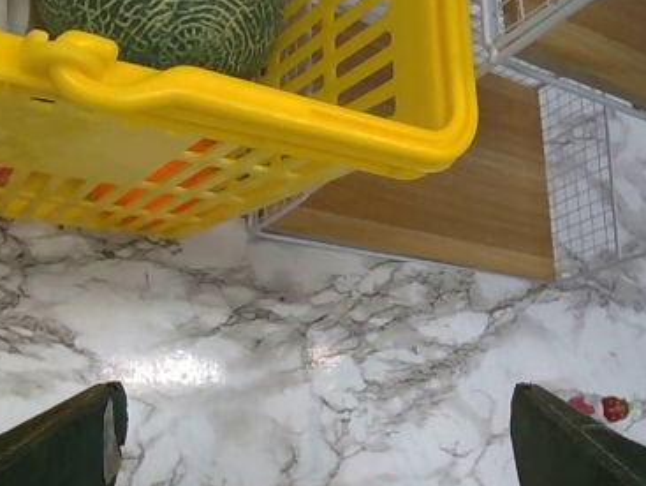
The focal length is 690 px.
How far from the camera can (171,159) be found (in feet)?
0.955

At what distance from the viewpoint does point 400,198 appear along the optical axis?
0.547m

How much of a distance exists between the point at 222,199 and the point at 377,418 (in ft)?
0.748

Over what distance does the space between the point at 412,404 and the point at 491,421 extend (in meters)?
0.083

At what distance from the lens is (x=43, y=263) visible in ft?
1.343

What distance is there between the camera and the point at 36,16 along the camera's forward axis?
1.155 feet

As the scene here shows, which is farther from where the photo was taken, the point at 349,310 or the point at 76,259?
the point at 349,310

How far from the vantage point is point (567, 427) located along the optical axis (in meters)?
0.109

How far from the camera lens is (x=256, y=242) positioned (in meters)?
0.485

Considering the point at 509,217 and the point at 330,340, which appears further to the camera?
the point at 509,217

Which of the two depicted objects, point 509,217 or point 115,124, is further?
point 509,217

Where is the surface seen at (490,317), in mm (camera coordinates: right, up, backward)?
(143, -64, -580)

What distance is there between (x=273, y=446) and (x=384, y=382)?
103 mm

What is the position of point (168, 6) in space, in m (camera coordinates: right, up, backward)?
(-0.067, 0.102, -0.313)

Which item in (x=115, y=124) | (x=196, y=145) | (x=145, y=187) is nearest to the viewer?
(x=115, y=124)

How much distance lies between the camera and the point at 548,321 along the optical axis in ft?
2.019

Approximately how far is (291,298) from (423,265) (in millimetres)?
127

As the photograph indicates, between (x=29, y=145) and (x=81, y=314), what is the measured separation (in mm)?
158

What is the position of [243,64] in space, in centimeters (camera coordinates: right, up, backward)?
(-3.8, 8.7, -34.9)

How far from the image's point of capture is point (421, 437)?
0.511 metres

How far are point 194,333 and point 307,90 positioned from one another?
0.174 metres

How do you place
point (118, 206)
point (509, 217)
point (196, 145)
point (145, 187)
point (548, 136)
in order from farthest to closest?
point (548, 136) → point (509, 217) → point (118, 206) → point (145, 187) → point (196, 145)

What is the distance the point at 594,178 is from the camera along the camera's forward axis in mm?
706
